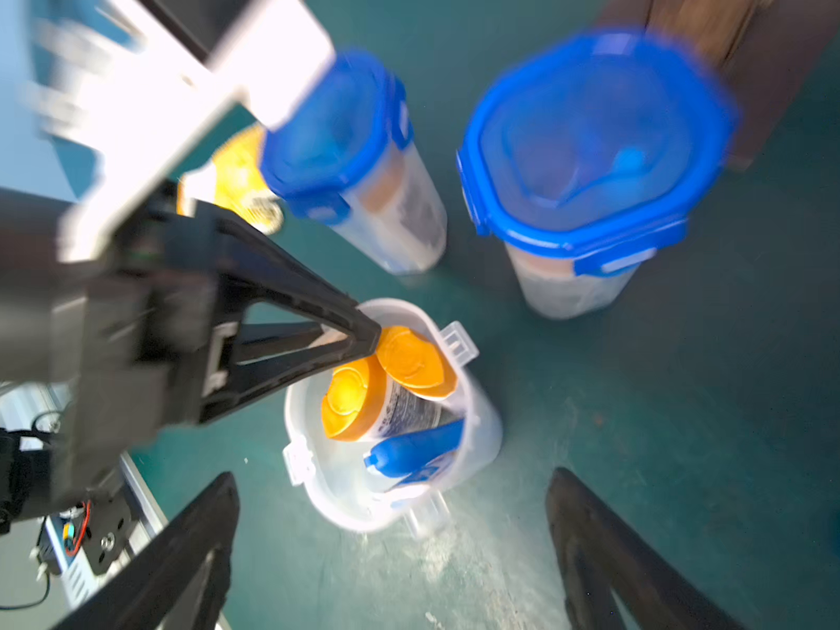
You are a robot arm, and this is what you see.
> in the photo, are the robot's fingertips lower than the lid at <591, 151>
yes
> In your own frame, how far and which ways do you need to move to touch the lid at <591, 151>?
right 8cm / up 7cm / forward 9cm
